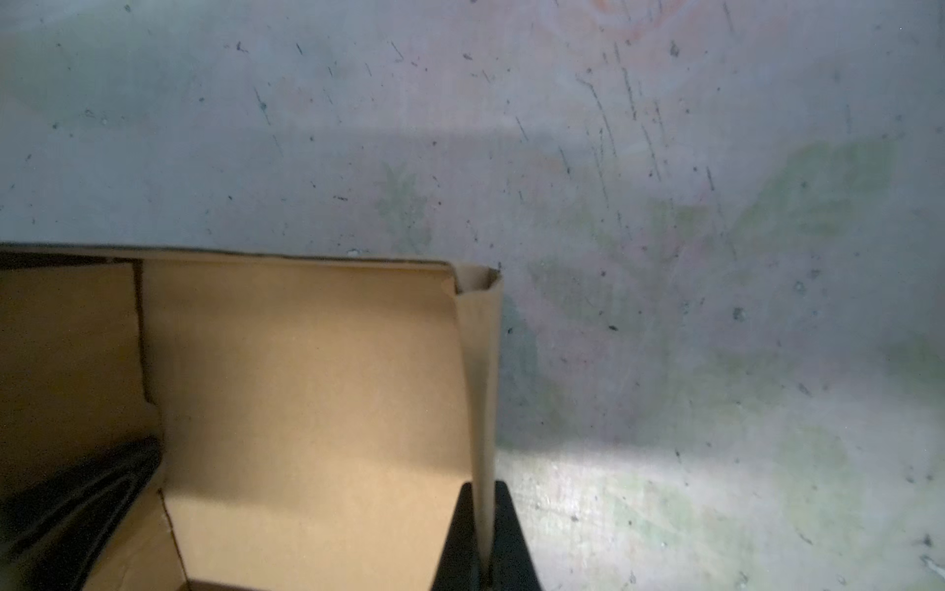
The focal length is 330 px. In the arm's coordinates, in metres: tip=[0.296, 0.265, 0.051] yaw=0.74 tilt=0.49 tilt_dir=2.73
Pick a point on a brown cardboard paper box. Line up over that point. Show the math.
Brown cardboard paper box: at (306, 376)
Where the gripper would land: (497, 443)
Error right in the image ≈ -0.075 m
Error up in the image ≈ 0.024 m
Image right, in the arm's axes = (cos(yaw), sin(yaw)) = (cos(0.74), sin(0.74)) = (0.738, 0.674)
Image up, in the arm's axes = (-sin(yaw), cos(yaw)) = (-0.674, 0.738)
Move = error right · image right + error up · image up = -0.075 · (0.738, 0.674) + 0.024 · (-0.674, 0.738) = (-0.072, -0.033) m
Goal = tip + move = (0.296, 0.265) + (-0.072, -0.033) = (0.224, 0.232) m
Length of the move = √((-0.072)² + (-0.033)²) = 0.079 m
Lined up before moving (within 0.02 m)? 0.079 ≥ 0.02, so no
